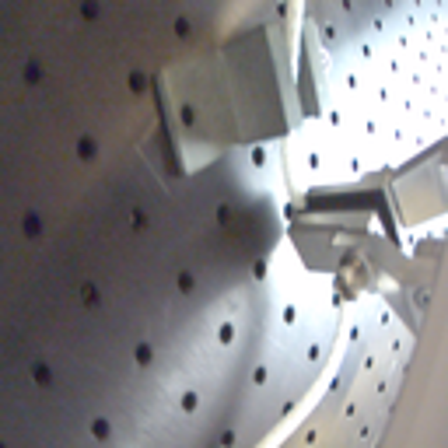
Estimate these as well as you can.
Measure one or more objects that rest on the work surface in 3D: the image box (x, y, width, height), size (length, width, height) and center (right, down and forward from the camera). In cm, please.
gray metal bracket: [158, 18, 168, 157], [5.4, 2.9, 2.8], [0.8, -3.5, 12.7] cm

